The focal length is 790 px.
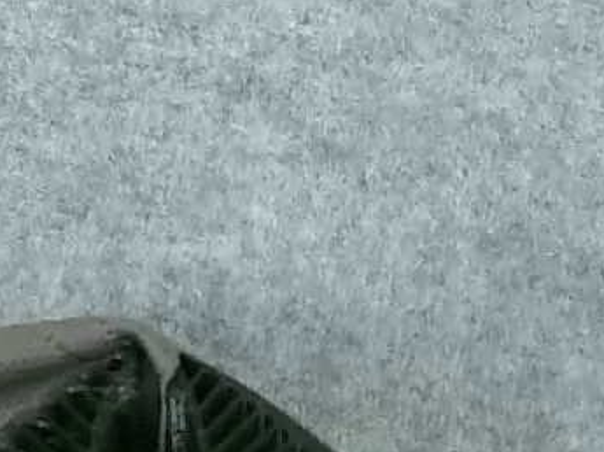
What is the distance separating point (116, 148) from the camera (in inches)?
8.45

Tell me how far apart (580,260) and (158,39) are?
138 mm

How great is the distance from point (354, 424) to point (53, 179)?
10.2cm

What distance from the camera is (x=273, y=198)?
222 mm

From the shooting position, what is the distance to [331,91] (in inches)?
9.41

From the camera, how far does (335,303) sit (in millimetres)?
216

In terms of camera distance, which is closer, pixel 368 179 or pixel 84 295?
pixel 84 295

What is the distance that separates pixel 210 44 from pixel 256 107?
24mm

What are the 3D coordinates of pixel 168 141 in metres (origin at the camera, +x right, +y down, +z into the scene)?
(-0.037, -0.024, 0.220)

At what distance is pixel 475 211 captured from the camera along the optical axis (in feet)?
0.781

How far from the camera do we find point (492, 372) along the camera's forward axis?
221mm

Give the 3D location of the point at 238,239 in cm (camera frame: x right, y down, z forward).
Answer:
(-1.7, 0.4, 21.5)

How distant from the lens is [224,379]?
0.420 feet

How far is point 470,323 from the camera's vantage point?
0.225 m

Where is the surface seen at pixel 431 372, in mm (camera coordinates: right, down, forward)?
(34, 39, 217)

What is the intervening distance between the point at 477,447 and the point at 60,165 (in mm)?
133

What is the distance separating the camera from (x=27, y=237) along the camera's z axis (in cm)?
19.9

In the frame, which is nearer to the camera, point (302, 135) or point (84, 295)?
point (84, 295)

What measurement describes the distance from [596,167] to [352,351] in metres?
0.100

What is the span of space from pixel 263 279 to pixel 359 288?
2.7 cm
